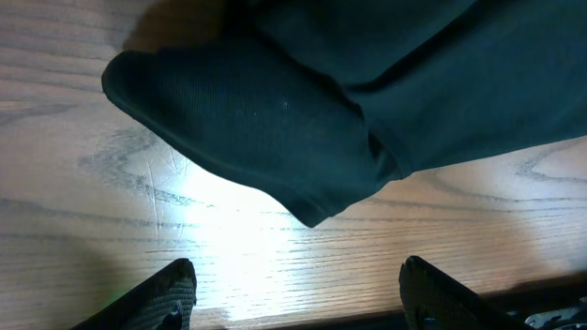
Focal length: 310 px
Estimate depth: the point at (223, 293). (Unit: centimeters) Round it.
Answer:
About 23 centimeters from the camera.
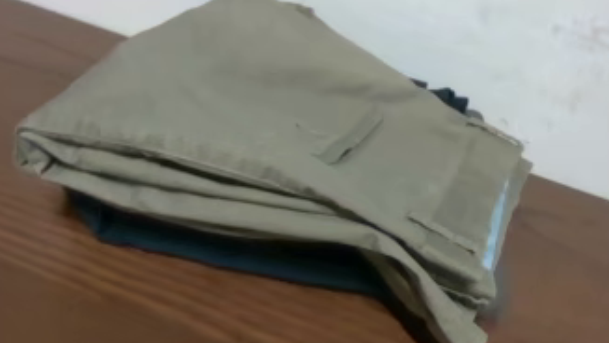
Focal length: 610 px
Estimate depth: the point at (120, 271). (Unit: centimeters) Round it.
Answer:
About 35 centimeters from the camera.
